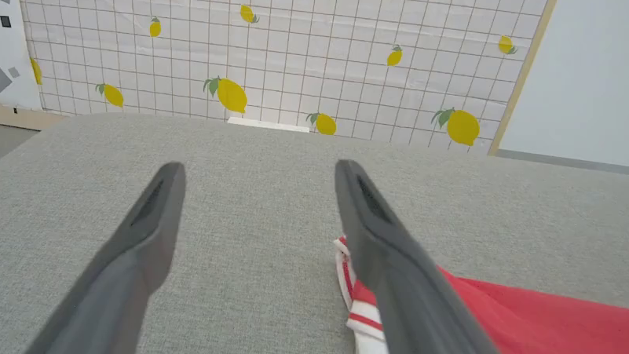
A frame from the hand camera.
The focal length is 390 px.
The straight-line distance between the lemon-print panel at [278, 34] and the surface at [267, 95] is 16 centimetres.
The distance from the camera to the lemon-print panel at [278, 34] is 89 centimetres.
Seen from the camera, the surface at [279, 94] lies at a depth of 97 centimetres.
Measured from the camera, the farther of the surface at [267, 95] and the surface at [270, 295] is the surface at [267, 95].
The depth at the surface at [379, 33] is 90 centimetres.
The nearer to the camera, of the surface at [528, 132] and the surface at [79, 89], is the surface at [79, 89].
